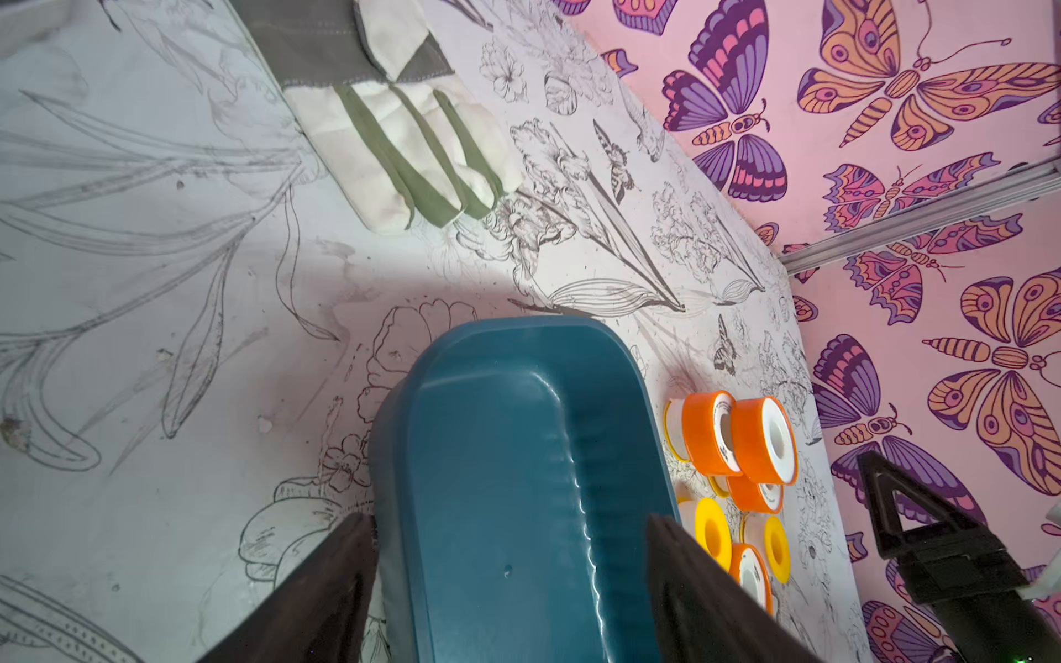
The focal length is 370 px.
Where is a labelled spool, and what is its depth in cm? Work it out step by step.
Pixel: (705, 523)
Edge pixels: (686, 500), (731, 548)
Apparent span = sqrt((731 - 686)^2 + (548 - 500)^2) = 66 px
Actual span ≈ 5.9 cm
Distance = focal length * actual span / apparent span = 370 * 5.9 / 66 = 33.1 cm
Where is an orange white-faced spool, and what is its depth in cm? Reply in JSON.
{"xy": [698, 433], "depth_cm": 31.8}
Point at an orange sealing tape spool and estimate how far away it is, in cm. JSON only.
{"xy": [764, 440], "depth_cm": 30.1}
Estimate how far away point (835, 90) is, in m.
0.504
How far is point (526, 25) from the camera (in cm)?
37.3
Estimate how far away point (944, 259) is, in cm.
64.6
